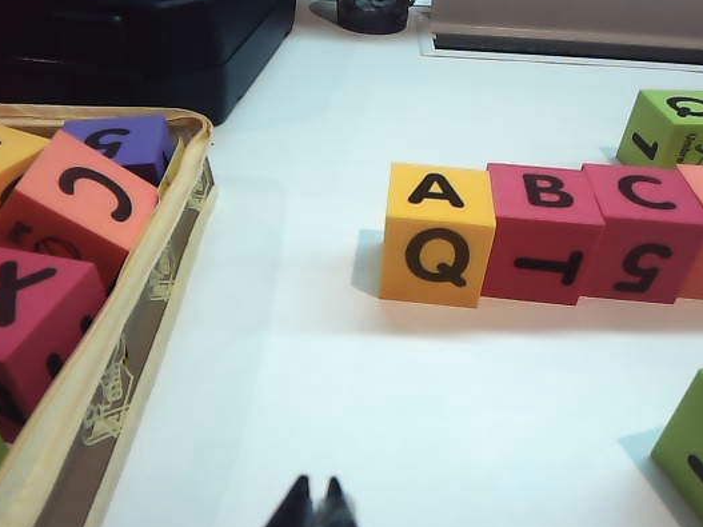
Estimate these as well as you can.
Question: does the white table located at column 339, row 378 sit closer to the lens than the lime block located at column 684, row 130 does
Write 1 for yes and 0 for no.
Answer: 1

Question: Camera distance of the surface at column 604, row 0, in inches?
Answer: 24.8 inches.

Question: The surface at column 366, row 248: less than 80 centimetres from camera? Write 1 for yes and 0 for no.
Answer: 1

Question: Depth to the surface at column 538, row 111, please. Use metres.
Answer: 0.484 metres.

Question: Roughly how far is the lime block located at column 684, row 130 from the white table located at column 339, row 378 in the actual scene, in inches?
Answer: 10.5 inches.

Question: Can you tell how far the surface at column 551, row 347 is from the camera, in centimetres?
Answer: 28.1 centimetres.

